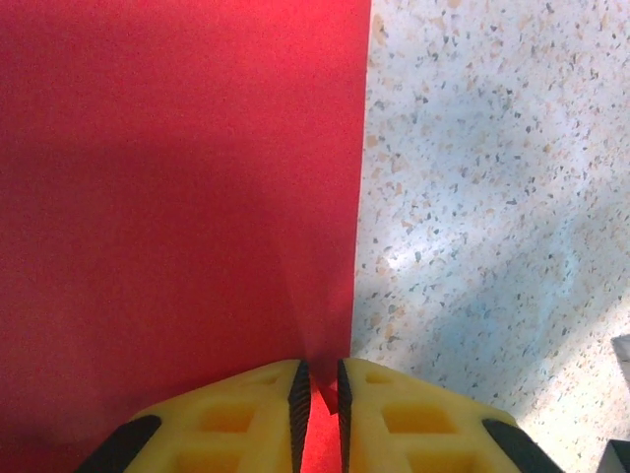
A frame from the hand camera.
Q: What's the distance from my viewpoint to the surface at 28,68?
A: 5.3 cm
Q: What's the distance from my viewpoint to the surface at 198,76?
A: 6.4 cm
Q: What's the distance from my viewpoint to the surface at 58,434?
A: 6.6 cm
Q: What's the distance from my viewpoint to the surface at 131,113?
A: 6.1 cm
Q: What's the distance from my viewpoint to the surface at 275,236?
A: 7.9 cm
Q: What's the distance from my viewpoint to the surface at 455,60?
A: 9.5 cm
